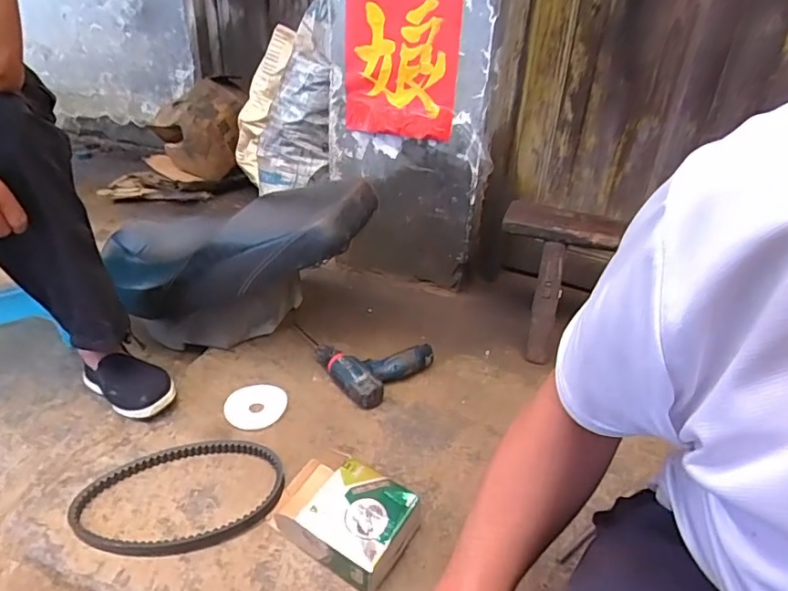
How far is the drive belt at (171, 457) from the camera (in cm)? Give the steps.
Endpoints: (71, 530), (284, 468)
Real size ≈ 32.0 cm
Apparent size = √((284 - 71)² + (530 - 468)²) = 222 px
Focal length ≈ 520 px
Distance = focal length · real size / apparent size = 520 · 32.0 / 222 = 75.0 cm
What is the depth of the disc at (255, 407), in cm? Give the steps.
Endpoints: (223, 407), (287, 407)
Real size ≈ 11.2 cm
Apparent size = 287 - 223 = 64 px
Distance = focal length · real size / apparent size = 520 · 11.2 / 64 = 91.0 cm
